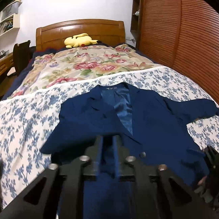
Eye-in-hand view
Operator: Order the wooden headboard seen at x=80, y=29 and the rose-patterned quilt seen at x=85, y=67 by distance to the camera: which is closest?
A. the rose-patterned quilt
B. the wooden headboard
Robot: A
Operator: What is the Euclidean distance between the rose-patterned quilt seen at x=85, y=67 and the wooden headboard seen at x=80, y=29?
A. 105.0 cm
B. 68.8 cm
Robot: A
Operator: Camera-to-spot at pixel x=152, y=114 range?
A. 53.0 cm
B. 24.9 cm
C. 36.3 cm
D. 77.4 cm
Robot: C
Operator: Which of the two, the yellow plush toy seen at x=78, y=40 or the spot at pixel x=28, y=121, is further from the camera?
A. the yellow plush toy seen at x=78, y=40
B. the spot at pixel x=28, y=121
Robot: A
Operator: Give me the depth of the spot at pixel x=123, y=68.
A. 35.4 cm
B. 140.1 cm
C. 70.4 cm
Robot: C
Operator: How far does the spot at pixel x=150, y=121 sit from the yellow plush toy seen at x=78, y=40?
A. 138.0 cm
B. 225.9 cm
Robot: A
Operator: Estimate depth: the spot at pixel x=57, y=97.
A. 41.9 cm
B. 21.3 cm
Robot: A
